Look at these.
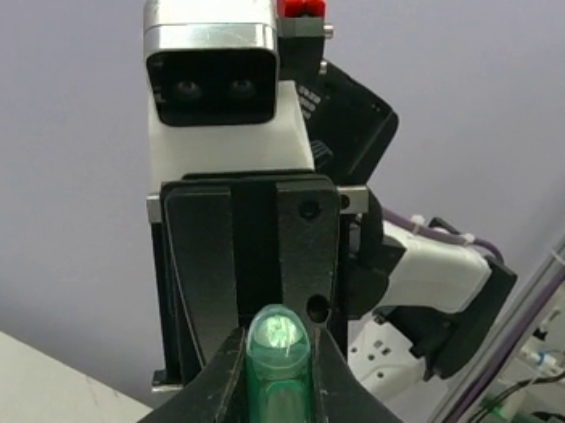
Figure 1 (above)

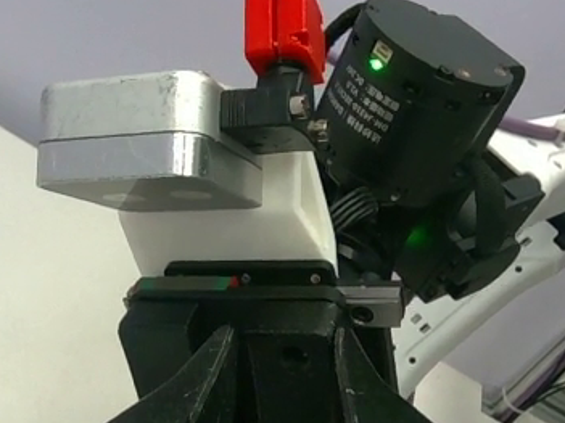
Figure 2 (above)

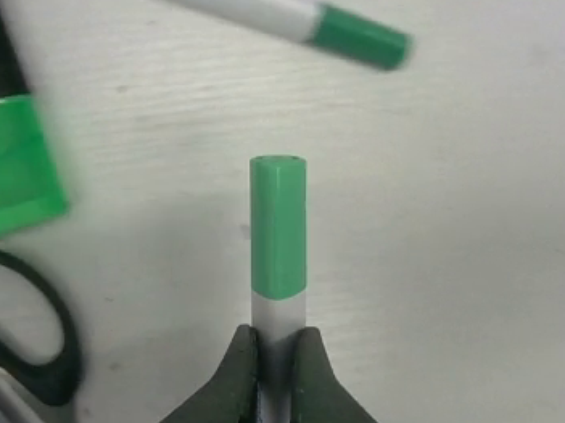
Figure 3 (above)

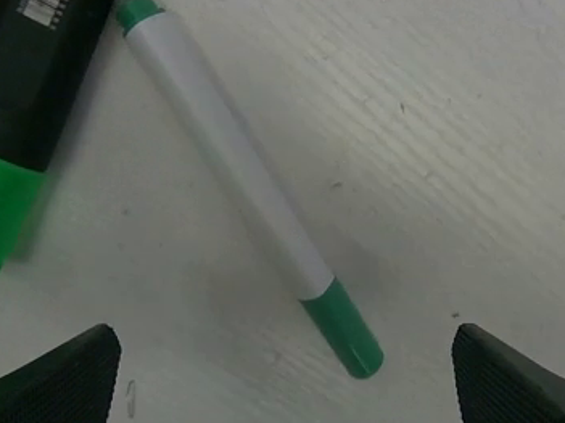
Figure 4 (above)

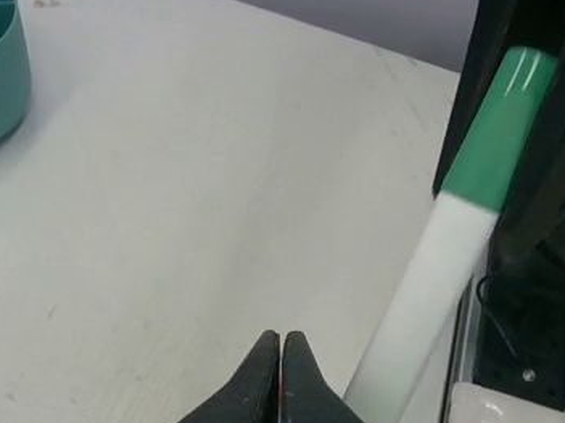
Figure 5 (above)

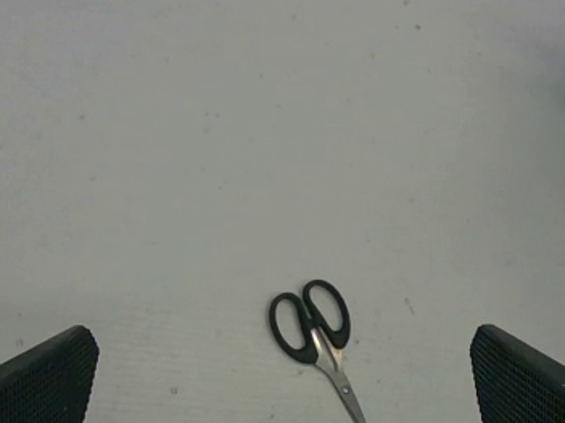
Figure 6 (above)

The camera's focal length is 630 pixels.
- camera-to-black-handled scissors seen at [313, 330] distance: 0.423 m
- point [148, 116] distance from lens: 0.445 m
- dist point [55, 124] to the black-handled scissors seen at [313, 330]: 0.216 m
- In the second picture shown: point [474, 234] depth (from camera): 0.277 m
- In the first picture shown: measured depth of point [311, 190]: 0.208 m
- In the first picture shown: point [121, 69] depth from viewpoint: 0.741 m
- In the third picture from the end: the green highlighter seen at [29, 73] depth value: 0.161 m
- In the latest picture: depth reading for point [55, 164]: 0.405 m
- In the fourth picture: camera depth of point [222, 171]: 0.177 m
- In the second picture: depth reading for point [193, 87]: 0.132 m
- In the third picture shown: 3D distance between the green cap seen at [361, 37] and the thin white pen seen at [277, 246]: 0.086 m
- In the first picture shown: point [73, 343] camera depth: 0.824 m
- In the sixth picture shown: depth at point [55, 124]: 0.416 m
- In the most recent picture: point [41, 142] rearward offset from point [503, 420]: 0.283 m
